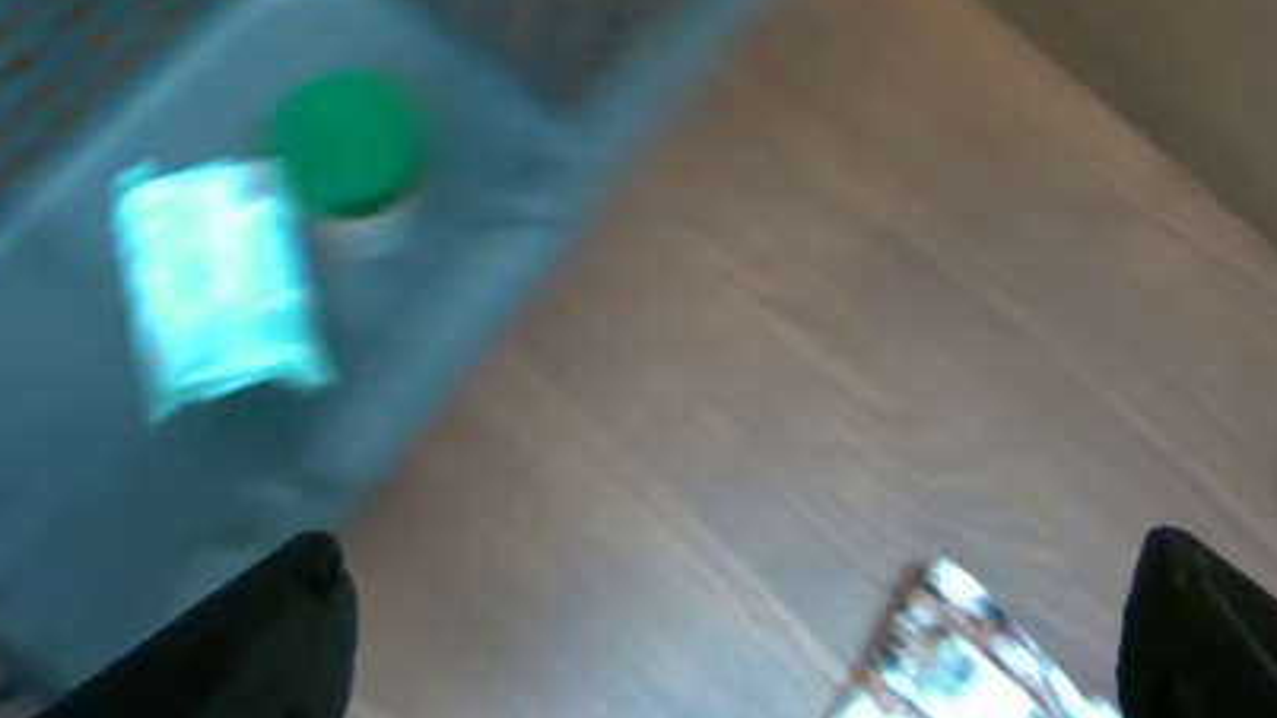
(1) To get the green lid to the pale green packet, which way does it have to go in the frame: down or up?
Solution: Down
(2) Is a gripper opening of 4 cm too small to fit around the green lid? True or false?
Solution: True
